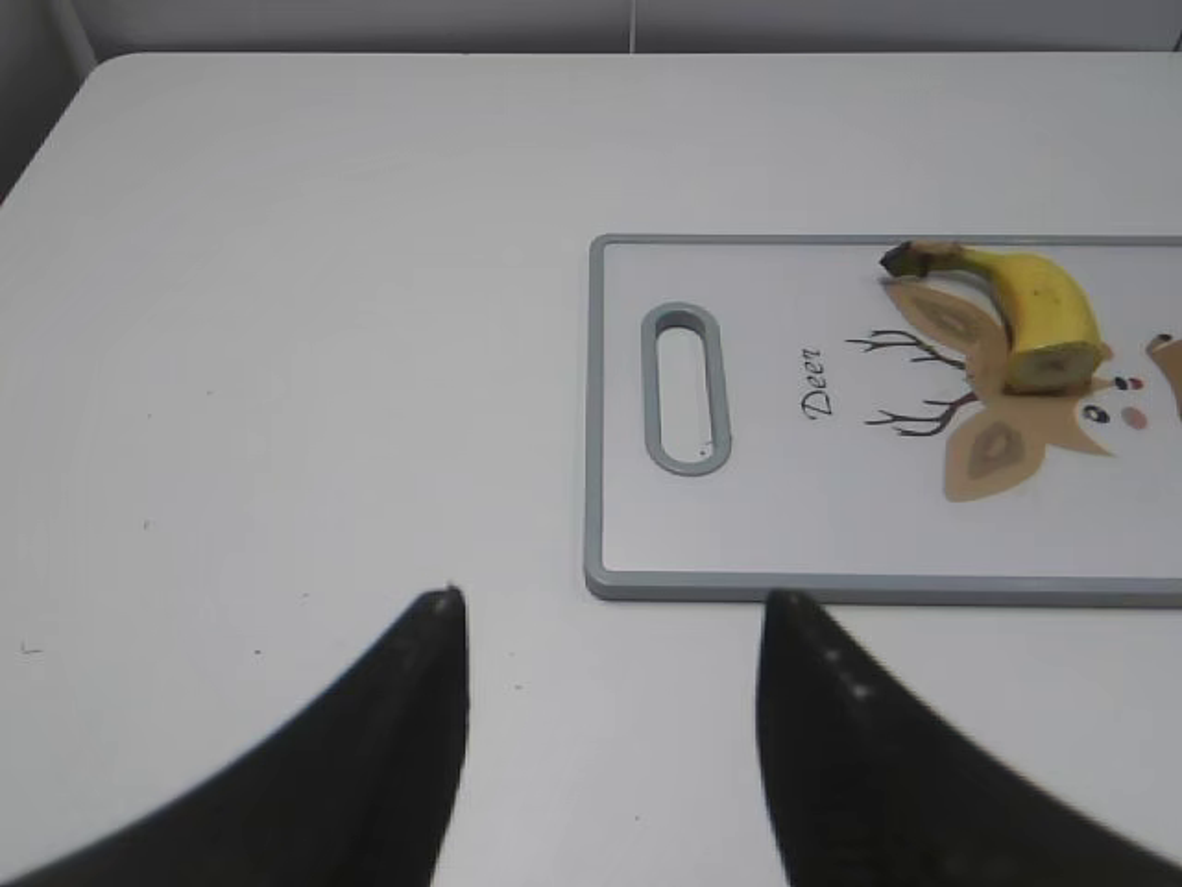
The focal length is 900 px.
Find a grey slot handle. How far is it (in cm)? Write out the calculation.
Pixel: (671, 315)
Edges: (642, 391), (725, 387)
Apparent size = √((725 - 642)² + (391 - 387)²) = 83 px
Actual size ≈ 4.1 cm
Distance from the camera = focal length · actual size / apparent size = 900 · 4.1 / 83 = 44.5 cm
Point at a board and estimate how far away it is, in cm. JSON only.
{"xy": [863, 470], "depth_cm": 40.9}
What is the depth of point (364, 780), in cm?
8.9
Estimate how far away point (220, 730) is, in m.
0.34
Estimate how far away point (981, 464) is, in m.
0.41
